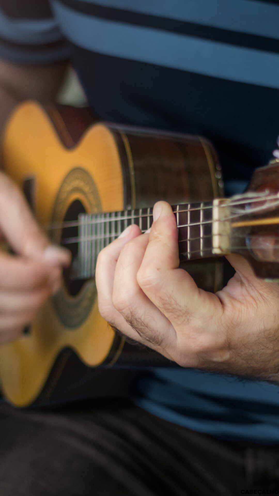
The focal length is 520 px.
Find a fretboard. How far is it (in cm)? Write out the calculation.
Location: (143, 218)
Opposite edges: (66, 242), (211, 223)
Apparent span = √((211 - 66)² + (242 - 223)²) = 146 px
Physical span ≈ 8.2 cm
Distance = focal length · physical span / apparent span = 520 · 8.2 / 146 = 29.2 cm
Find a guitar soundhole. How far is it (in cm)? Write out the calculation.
Location: (72, 246)
Opposite edges: (71, 295), (75, 200)
Apparent span = √((75 - 71)² + (295 - 200)²) = 95 px
Physical span ≈ 6.7 cm
Distance = focal length · physical span / apparent span = 520 · 6.7 / 95 = 36.7 cm
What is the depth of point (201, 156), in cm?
36.6
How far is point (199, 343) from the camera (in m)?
0.268
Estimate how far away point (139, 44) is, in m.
0.385
